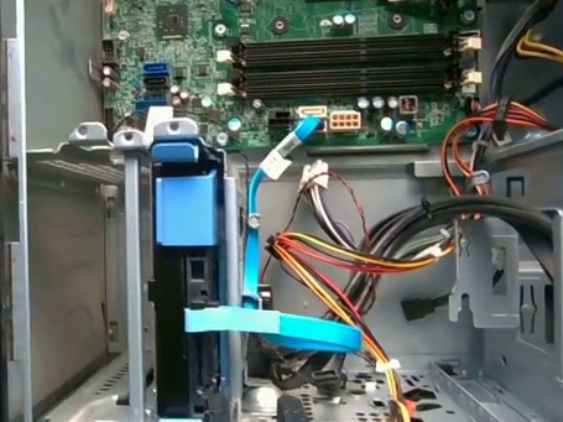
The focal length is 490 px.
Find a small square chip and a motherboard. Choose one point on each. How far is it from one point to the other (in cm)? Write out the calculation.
Small square chip: pixel (171, 16), depth ~ 32.7 cm
Motherboard: pixel (251, 29), depth ~ 32.3 cm
Offset in the image plane ~ 5.5 cm
Depth offset = 32.7 - 32.3 = 0.4 cm
Straight-line distance = sqrt(offset in the image plane**2 + depth offset**2) = sqrt(5.5**2 + 0.4**2) = 5.5 cm
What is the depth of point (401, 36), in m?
0.308
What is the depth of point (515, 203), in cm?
23.5
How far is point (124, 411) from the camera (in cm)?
21.9
